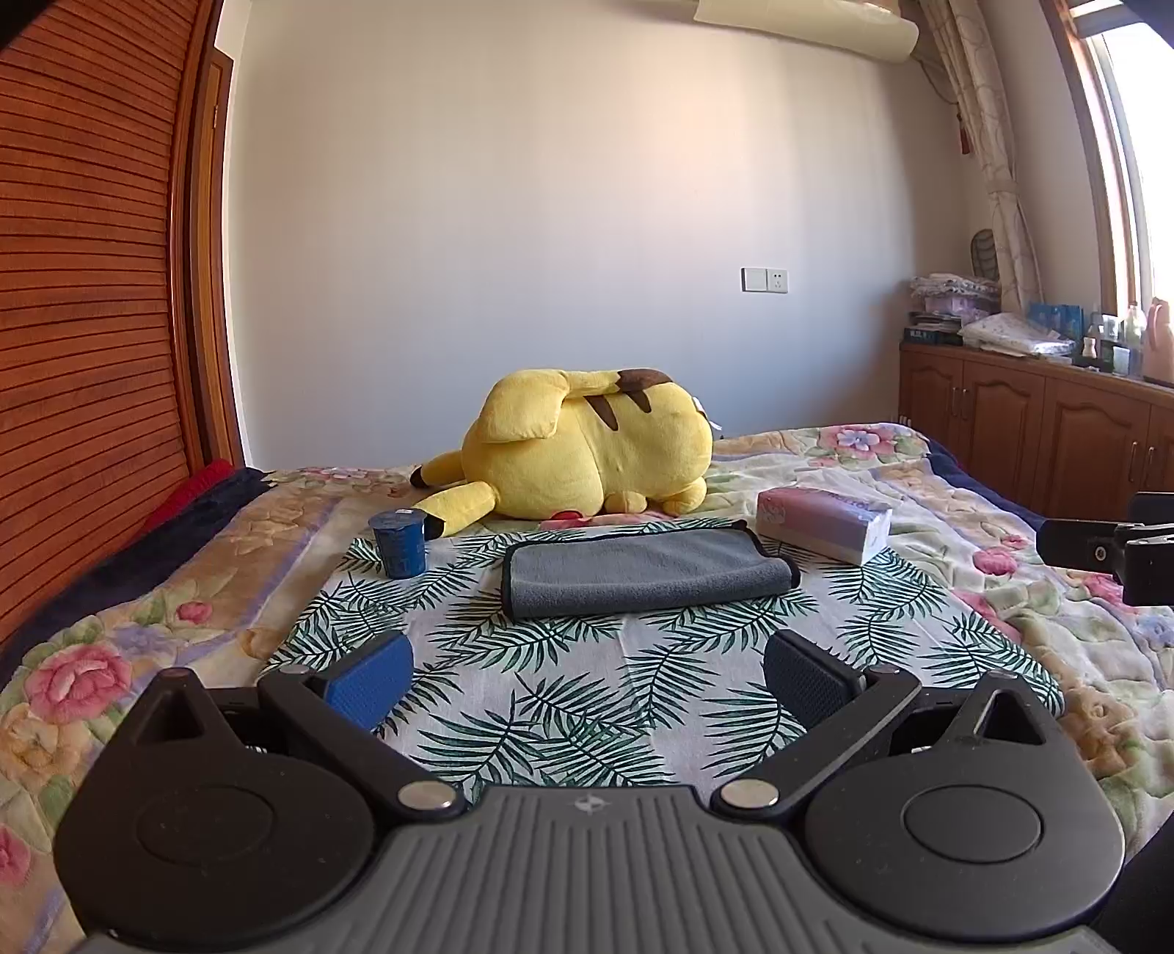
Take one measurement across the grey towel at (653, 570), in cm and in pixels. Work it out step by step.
True size ≈ 28.6 cm
Endpoints: (503, 584), (783, 559)
Size in pixels = sqrt((783 - 503)^2 + (584 - 559)^2) = 281 px
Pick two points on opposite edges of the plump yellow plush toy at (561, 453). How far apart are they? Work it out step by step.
True size ≈ 21.6 cm
Endpoints: (554, 370), (566, 510)
Size in pixels = sqrt((566 - 554)^2 + (510 - 370)^2) = 141 px
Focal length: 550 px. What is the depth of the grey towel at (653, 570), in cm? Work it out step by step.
Depth = focal length * true size / size in pixels = 550 * 28.6 / 281 = 56.0 cm
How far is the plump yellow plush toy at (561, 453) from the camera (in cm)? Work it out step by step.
Depth = focal length * true size / size in pixels = 550 * 21.6 / 141 = 84.3 cm
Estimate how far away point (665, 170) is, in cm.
160.4
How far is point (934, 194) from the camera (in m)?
1.62
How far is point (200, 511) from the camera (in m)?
0.72
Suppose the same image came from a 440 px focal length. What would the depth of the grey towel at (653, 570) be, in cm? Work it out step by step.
Depth = focal length * true size / size in pixels = 440 * 28.6 / 281 = 44.8 cm
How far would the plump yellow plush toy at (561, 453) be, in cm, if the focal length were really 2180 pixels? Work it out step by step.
Depth = focal length * true size / size in pixels = 2180 * 21.6 / 141 = 334.0 cm
